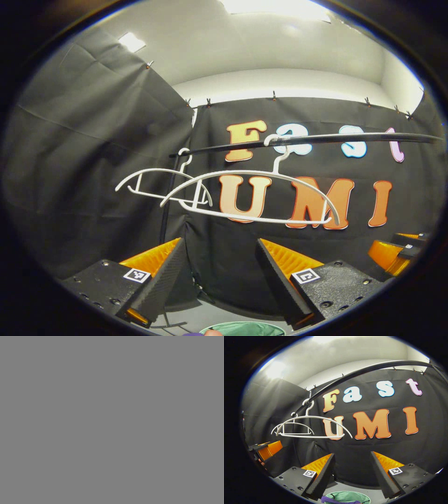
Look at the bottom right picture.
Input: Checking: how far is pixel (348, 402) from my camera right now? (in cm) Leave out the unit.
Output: 80.5
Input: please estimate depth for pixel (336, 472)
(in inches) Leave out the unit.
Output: 29.0
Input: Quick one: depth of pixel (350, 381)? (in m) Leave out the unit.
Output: 0.846
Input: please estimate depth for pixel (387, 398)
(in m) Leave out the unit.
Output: 0.596
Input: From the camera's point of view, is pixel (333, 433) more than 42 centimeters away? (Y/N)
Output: Y
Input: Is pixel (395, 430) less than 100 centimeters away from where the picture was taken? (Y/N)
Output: Y
